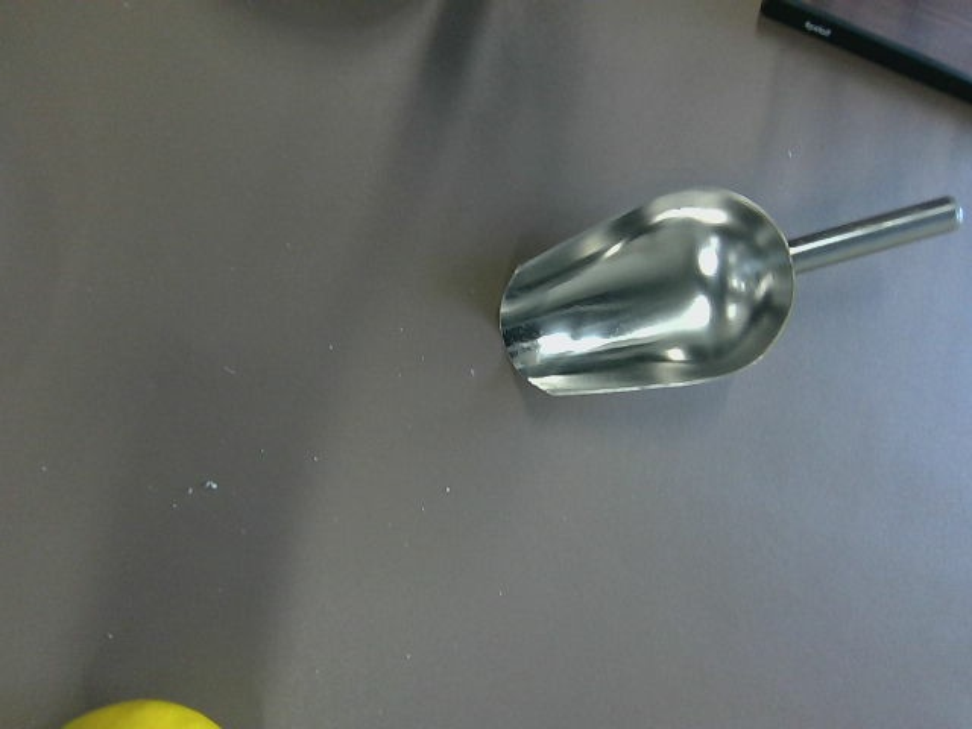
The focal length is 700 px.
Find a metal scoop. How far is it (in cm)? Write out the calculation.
Pixel: (673, 295)
Opposite edges: (693, 191), (765, 350)
Apparent size = √((765 - 693)² + (350 - 191)²) = 175 px
Physical size ≈ 8.9 cm
Depth = focal length · physical size / apparent size = 700 · 8.9 / 175 = 35.6 cm
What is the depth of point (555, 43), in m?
0.39
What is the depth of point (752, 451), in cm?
39.7
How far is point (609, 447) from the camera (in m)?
0.39
